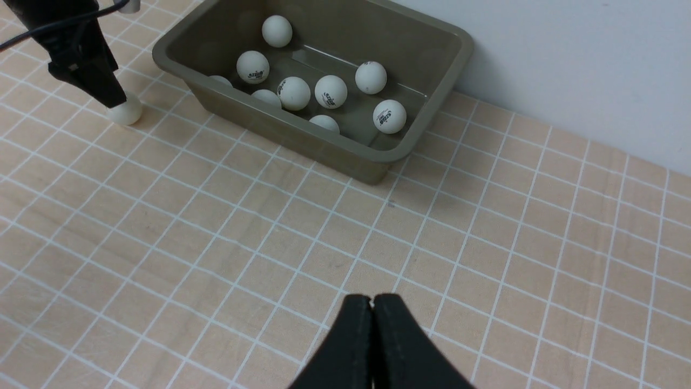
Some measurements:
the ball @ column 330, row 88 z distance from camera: 23 in.
